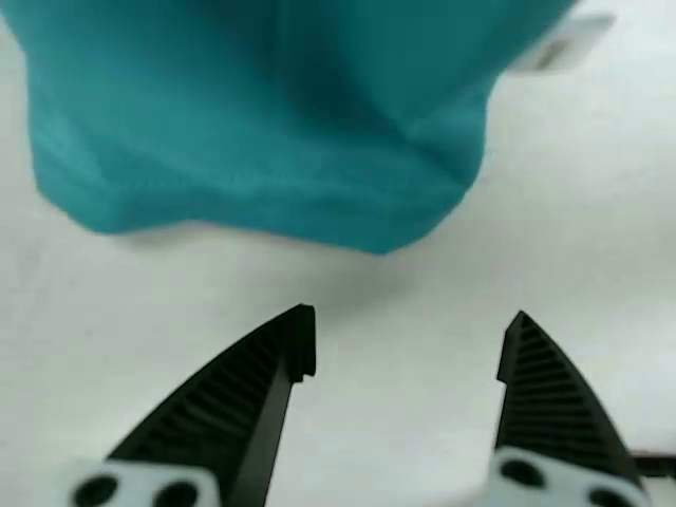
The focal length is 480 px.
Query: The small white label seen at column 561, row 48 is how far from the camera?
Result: I'd estimate 12.1cm.
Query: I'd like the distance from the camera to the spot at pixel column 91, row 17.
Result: Depth: 11.1cm.
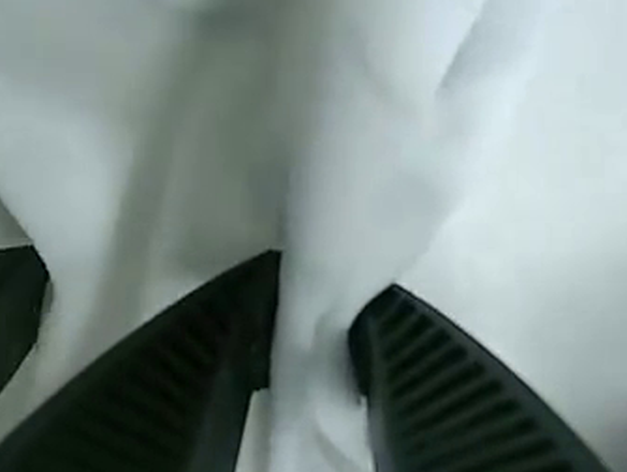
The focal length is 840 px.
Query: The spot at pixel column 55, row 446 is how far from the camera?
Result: I'd estimate 9.4cm.
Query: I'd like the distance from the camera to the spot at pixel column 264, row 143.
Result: Depth: 15.0cm.
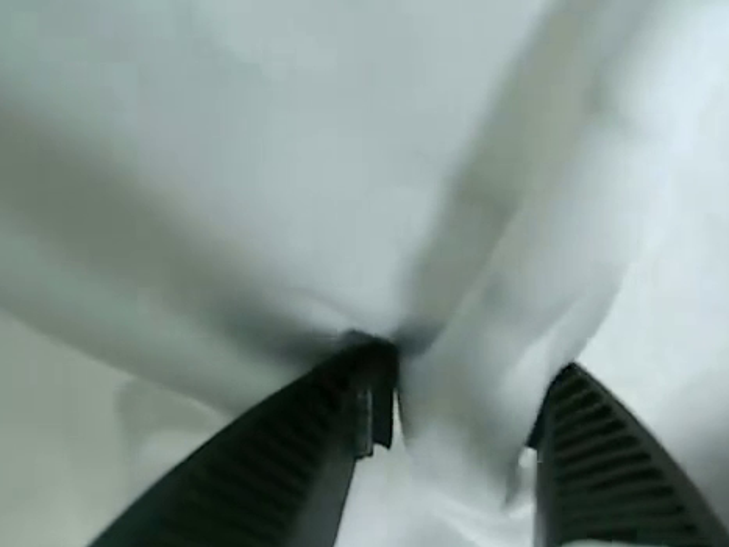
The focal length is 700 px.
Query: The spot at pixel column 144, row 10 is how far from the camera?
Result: I'd estimate 8.9cm.
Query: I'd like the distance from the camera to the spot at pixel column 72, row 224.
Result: Depth: 11.4cm.
